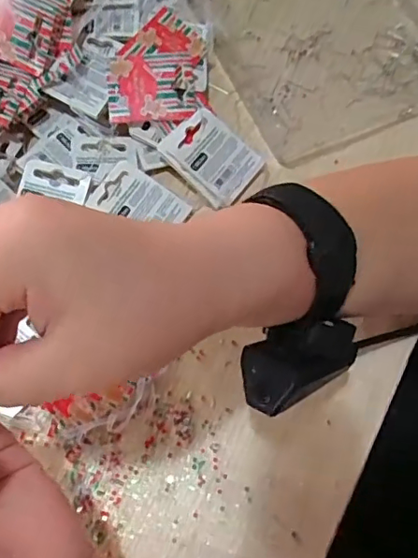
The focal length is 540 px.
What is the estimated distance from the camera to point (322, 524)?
12.11 inches

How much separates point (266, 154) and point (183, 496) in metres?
0.236

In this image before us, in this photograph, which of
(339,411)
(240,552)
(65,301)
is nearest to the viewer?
(65,301)

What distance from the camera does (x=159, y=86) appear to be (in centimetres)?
37.6

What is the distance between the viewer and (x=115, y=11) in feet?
1.302

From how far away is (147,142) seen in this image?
0.381m

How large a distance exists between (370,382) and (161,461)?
0.452ft

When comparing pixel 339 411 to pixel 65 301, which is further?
pixel 339 411

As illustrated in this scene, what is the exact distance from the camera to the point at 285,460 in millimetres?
320

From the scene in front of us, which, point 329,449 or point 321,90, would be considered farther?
point 321,90

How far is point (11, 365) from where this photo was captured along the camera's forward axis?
17.5cm

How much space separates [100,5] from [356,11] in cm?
21.1

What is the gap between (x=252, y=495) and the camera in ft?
1.022

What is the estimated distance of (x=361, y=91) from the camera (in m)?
0.419

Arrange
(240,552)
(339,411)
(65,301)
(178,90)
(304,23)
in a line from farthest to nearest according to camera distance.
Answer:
(304,23) → (178,90) → (339,411) → (240,552) → (65,301)

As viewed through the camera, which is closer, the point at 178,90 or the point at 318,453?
the point at 318,453

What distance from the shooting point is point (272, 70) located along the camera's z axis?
422 mm

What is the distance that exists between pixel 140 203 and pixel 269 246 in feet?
0.539

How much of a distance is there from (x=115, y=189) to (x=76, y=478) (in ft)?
0.604

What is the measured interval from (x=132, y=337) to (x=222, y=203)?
8.11 inches

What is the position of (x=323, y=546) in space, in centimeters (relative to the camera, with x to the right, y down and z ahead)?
(6.4, 15.0, 30.3)

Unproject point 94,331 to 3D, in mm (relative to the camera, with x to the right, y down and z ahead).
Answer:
(-37, 17, 176)

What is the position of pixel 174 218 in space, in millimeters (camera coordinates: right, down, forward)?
(-24, -40, 367)
